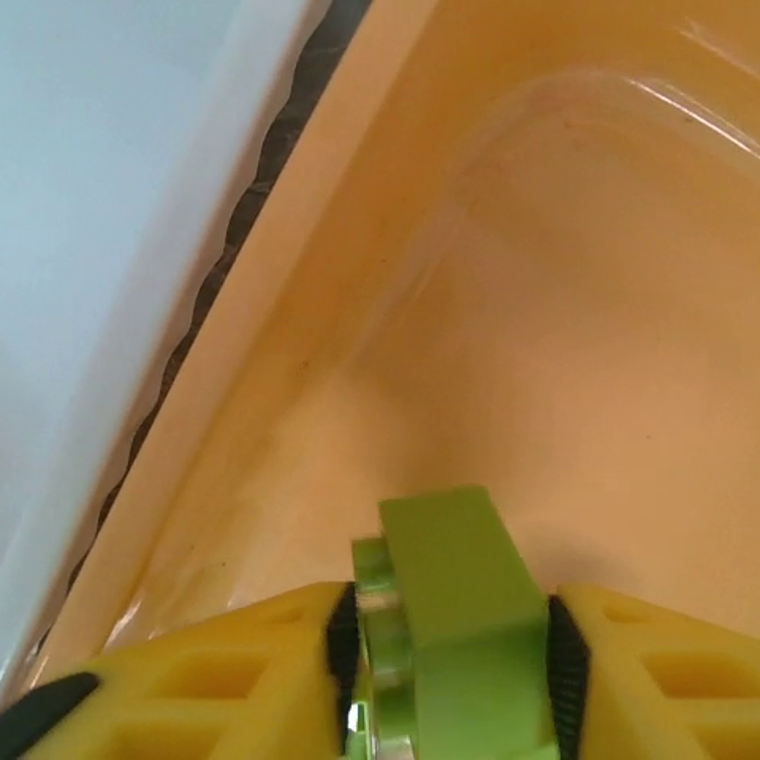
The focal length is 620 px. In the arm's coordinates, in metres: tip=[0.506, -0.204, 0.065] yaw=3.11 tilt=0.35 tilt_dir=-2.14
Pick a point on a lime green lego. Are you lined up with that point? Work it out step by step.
Lime green lego: at (450, 610)
Going straight down, the gripper lands at: (453, 612)
Error right in the picture ~ -0.002 m
Error up in the picture ~ 0.004 m
Picture right, in the arm's axes = (cos(yaw), sin(yaw)) = (cos(3.11), sin(3.11)) = (-1.000, 0.032)
Picture up, in the arm's axes = (-sin(yaw), cos(yaw)) = (-0.032, -1.000)
Move = error right * picture right + error up * picture up = -0.002 * (-1.000, 0.032) + 0.004 * (-0.032, -1.000) = (0.002, -0.004) m
New position = tip + move = (0.506, -0.204) + (0.002, -0.004) = (0.508, -0.208) m
Distance to move = sqrt(0.002**2 + (-0.004)**2) = 0.004 m
Lined up (within 0.02 m)? 0.004 < 0.02, so yes
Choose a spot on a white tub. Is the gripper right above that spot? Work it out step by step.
White tub: at (73, 190)
Going straight down, the gripper lands at: (453, 612)
Error right in the picture ~ -0.064 m
Error up in the picture ~ 0.067 m
Picture right, in the arm's axes = (cos(yaw), sin(yaw)) = (cos(3.11), sin(3.11)) = (-1.000, 0.032)
Picture up, in the arm's axes = (-sin(yaw), cos(yaw)) = (-0.032, -1.000)
Move = error right * picture right + error up * picture up = -0.064 * (-1.000, 0.032) + 0.067 * (-0.032, -1.000) = (0.062, -0.069) m
New position = tip + move = (0.506, -0.204) + (0.062, -0.069) = (0.568, -0.273) m
Distance to move = sqrt(0.062**2 + (-0.069)**2) = 0.093 m
Lined up (within 0.02 m)? 0.093 >= 0.02, so no
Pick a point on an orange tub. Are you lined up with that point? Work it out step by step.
Orange tub: at (691, 364)
Going straight down, the gripper lands at: (453, 612)
Error right in the picture ~ 0.061 m
Error up in the picture ~ 0.030 m
Picture right, in the arm's axes = (cos(yaw), sin(yaw)) = (cos(3.11), sin(3.11)) = (-1.000, 0.032)
Picture up, in the arm's axes = (-sin(yaw), cos(yaw)) = (-0.032, -1.000)
Move = error right * picture right + error up * picture up = 0.061 * (-1.000, 0.032) + 0.030 * (-0.032, -1.000) = (-0.062, -0.028) m
New position = tip + move = (0.506, -0.204) + (-0.062, -0.028) = (0.444, -0.232) m
Distance to move = sqrt((-0.062)**2 + (-0.028)**2) = 0.068 m
Lined up (within 0.02 m)? 0.068 >= 0.02, so no
